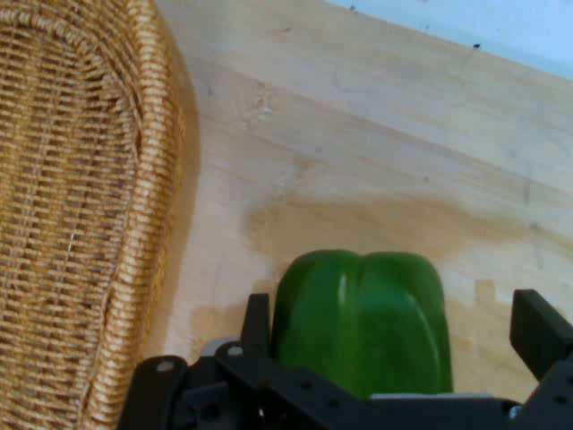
Query: For this image, is the camera closer to the spot at (x=459, y=294) or not, when compared with the green bell pepper near (x=359, y=319)? True or false?
Result: false
Query: Distance from the green bell pepper near (x=359, y=319) to the spot at (x=103, y=74)?
Result: 7.1 inches
Query: How far is the spot at (x=42, y=387) to the spot at (x=179, y=292)?
Result: 3.0 inches
Query: What depth would a depth sensor at the camera report for the spot at (x=191, y=121)?
Result: 10.4 inches
Query: camera to the spot at (x=42, y=387) distance pls
Result: 10.0 inches
Query: Quick one: depth of the spot at (x=431, y=250)?
Result: 9.2 inches
Query: How distant is the spot at (x=459, y=294) from the spot at (x=431, y=250)?
Result: 0.8 inches
